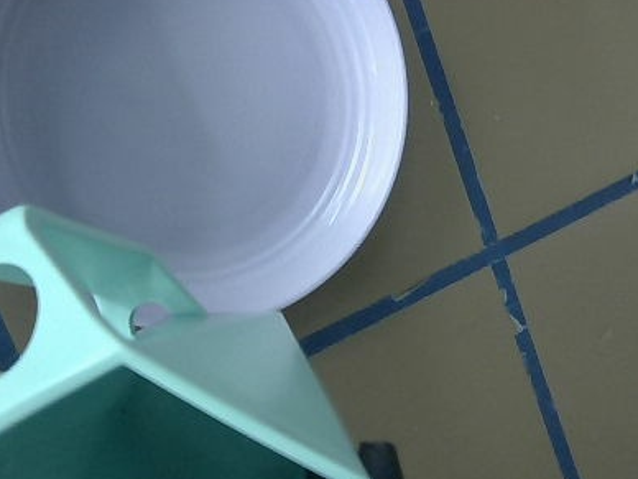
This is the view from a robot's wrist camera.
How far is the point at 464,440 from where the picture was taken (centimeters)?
The camera is 41.2 centimeters from the point at 464,440.
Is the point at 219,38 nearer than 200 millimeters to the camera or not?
no
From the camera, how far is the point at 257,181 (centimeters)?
It's 35.5 centimeters away.
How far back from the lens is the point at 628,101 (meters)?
0.439 meters from the camera.
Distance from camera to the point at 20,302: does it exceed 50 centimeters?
no
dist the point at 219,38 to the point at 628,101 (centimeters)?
Roughly 24.1 centimeters.
